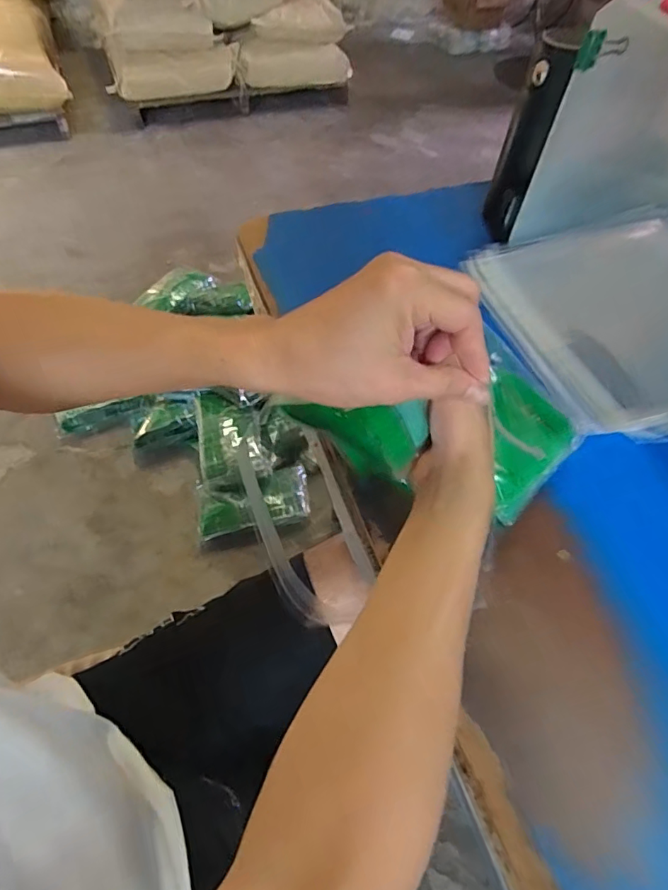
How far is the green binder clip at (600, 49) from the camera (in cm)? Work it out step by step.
Edges: (573, 66), (629, 40)
Real size ~ 6.3 cm
Size in the image = sqrt((629 - 573)**2 + (66 - 40)**2) = 62 px
Focal length ~ 500 px
Depth = focal length * real size / size in the image = 500 * 6.3 / 62 = 50.8 cm
